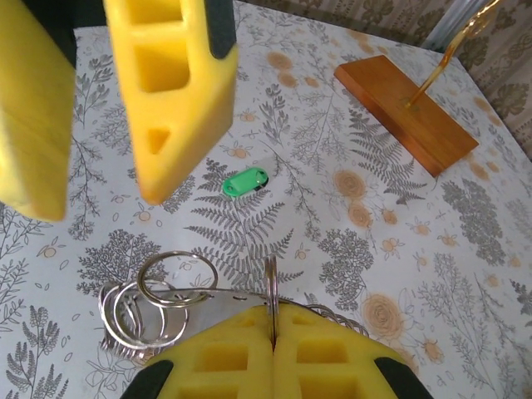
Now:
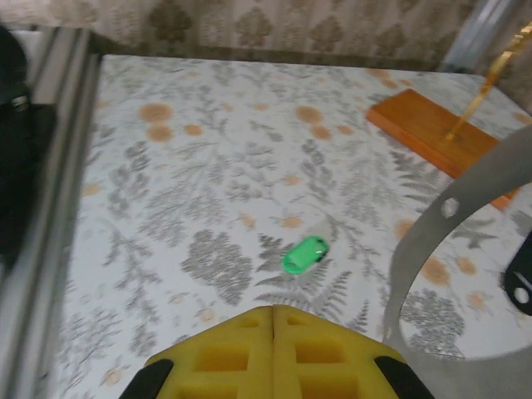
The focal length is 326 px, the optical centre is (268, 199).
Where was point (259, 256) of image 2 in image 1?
[203, 176]
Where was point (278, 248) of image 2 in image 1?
[221, 173]
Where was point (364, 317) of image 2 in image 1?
[287, 241]
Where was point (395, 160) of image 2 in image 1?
[351, 117]
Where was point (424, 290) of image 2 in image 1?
[346, 229]
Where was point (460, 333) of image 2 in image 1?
[368, 267]
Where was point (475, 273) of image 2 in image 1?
[396, 223]
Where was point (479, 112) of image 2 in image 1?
[442, 89]
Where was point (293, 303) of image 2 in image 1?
[225, 220]
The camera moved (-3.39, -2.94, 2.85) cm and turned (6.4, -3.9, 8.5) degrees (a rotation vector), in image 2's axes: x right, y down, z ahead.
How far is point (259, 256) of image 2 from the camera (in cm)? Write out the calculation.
Match in image 1: (203, 176)
Lens distortion: small
Corrected for the turn = (203, 176) rotated by (-6.4, 3.9, -8.5) degrees = (226, 221)
Disparity in y = 221 - 256 = -35 px
Pixels from centre = 221 - 199 = 22 px
Depth = (focal length * move down - pixels from centre * move ahead) / disparity = (326 * (-2.94) - 22 * 2.85) / (-35) = (-958.44 - 62.7) / (-35) = -1021.14 / (-35) = 29.2 cm
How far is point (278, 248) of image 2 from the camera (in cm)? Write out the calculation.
Match in image 1: (221, 173)
Lens distortion: small
Corrected for the turn = (221, 173) rotated by (-6.4, 3.9, -8.5) degrees = (243, 215)
Disparity in x = 243 - 278 = -35 px
Pixels from centre = 243 - 268 = -25 px
Depth = (focal length * move right - pixels from centre * move ahead) / disparity = (326 * (-3.39) - (-25) * 2.85) / (-35) = (-1105.14 - (-71.25)) / (-35) = -1033.89 / (-35) = 29.5 cm
